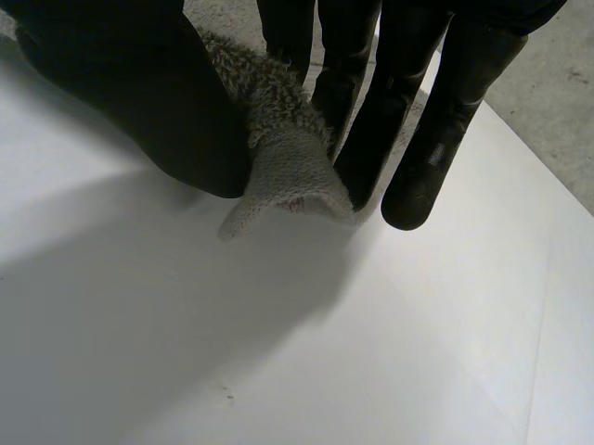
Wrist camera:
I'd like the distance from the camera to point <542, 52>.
54.2 cm
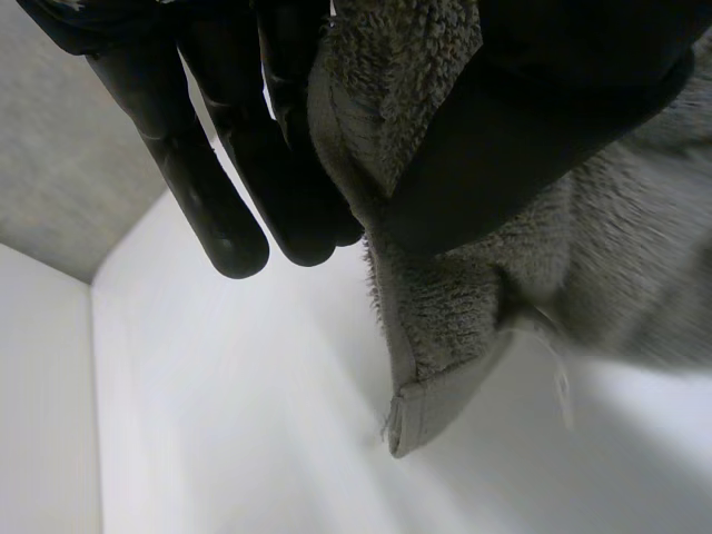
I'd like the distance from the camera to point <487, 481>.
21.7 cm
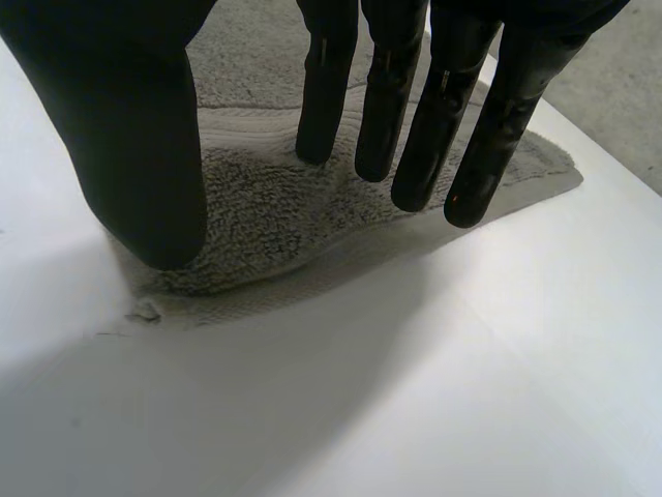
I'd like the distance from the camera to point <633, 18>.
52.4 cm
